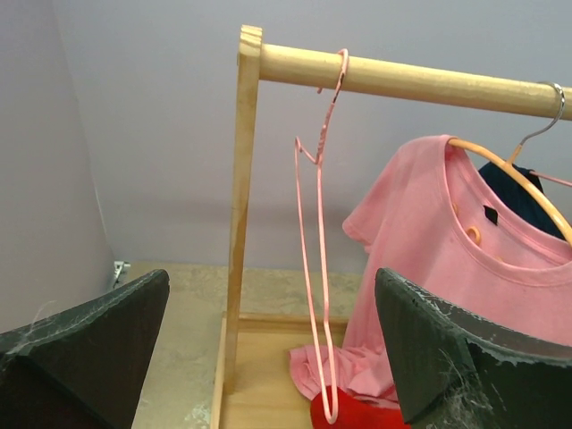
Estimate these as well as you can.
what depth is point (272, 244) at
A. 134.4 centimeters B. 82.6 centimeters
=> B
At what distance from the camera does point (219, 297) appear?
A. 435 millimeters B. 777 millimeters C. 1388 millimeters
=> B
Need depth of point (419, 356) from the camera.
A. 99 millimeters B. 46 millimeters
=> A
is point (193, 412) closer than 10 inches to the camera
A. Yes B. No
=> B
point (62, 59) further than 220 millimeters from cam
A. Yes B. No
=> A
